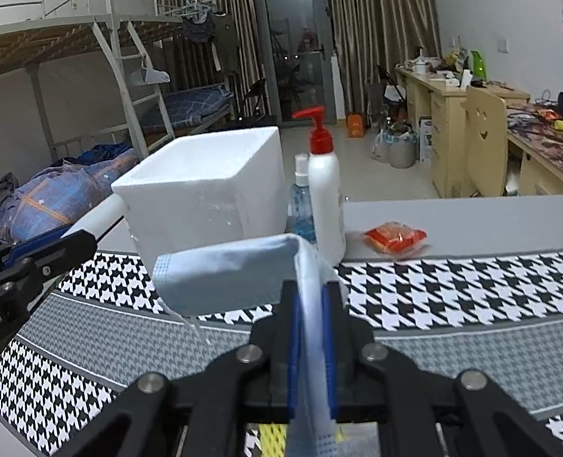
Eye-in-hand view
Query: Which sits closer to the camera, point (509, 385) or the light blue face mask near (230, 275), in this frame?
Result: the light blue face mask near (230, 275)
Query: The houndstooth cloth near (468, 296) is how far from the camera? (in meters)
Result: roughly 0.318 meters
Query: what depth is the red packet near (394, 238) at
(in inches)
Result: roughly 15.9 inches
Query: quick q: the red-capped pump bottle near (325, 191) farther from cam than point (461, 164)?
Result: no
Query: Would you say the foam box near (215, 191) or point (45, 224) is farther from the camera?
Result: point (45, 224)
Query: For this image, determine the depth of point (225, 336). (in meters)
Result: roughly 0.341 meters
